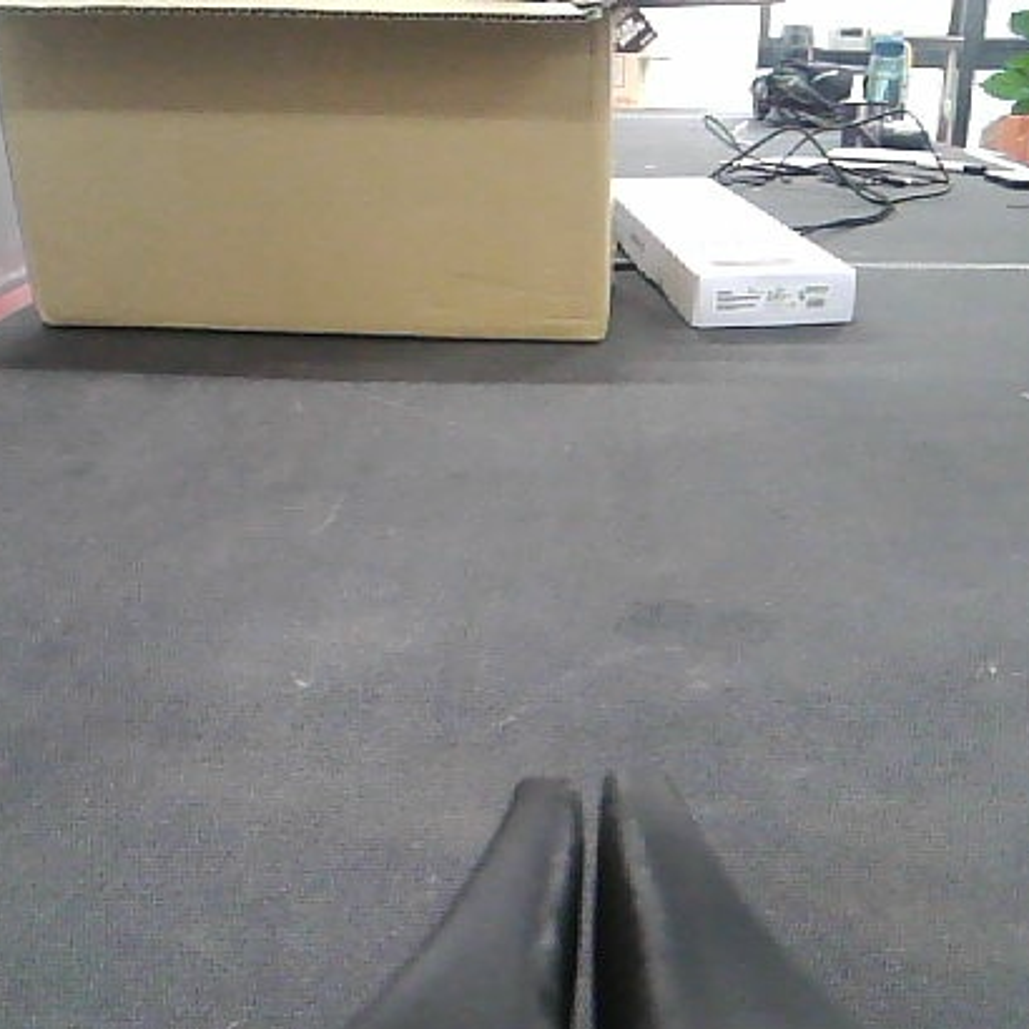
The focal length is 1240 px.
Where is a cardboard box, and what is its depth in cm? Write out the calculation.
Pixel: (312, 174)
Opposite edges: (11, 171), (611, 171)
Size in pixels = 611 - 11 = 600 px
Actual size ≈ 45.1 cm
Distance from the camera = focal length × actual size / size in pixels = 1240 × 45.1 / 600 = 93.2 cm
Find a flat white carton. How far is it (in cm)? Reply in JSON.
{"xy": [731, 249], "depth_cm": 112.5}
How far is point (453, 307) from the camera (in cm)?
98.3
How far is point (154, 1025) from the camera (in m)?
0.33
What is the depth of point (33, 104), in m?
0.92
